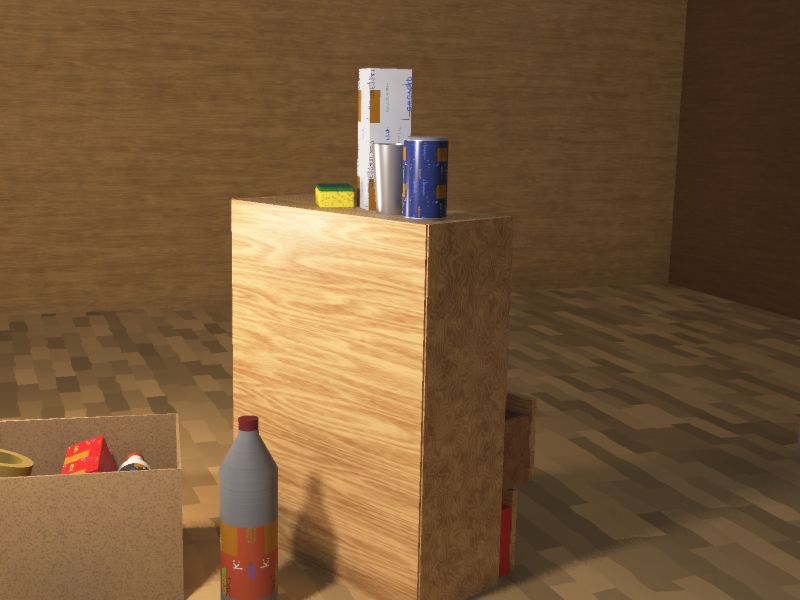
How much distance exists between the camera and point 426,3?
416.2 centimetres

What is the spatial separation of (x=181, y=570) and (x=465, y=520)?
45.2cm

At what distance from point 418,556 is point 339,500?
183 mm

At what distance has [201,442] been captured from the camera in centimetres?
246.2

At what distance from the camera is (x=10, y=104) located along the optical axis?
12.113ft

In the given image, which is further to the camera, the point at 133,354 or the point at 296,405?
the point at 133,354

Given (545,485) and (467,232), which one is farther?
(545,485)

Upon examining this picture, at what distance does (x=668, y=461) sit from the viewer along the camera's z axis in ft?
7.864

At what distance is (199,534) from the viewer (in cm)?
194.5

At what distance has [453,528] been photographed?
65.59 inches

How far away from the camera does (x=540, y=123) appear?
14.537ft

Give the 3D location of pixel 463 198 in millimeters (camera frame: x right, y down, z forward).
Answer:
(259, -415, 4367)

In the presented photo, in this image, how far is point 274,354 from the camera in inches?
71.45

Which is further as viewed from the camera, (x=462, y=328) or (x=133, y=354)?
(x=133, y=354)

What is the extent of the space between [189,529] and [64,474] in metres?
0.408

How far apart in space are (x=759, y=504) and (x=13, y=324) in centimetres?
257.5

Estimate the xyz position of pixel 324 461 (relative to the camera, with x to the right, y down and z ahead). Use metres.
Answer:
(-0.124, 0.265, 1.752)
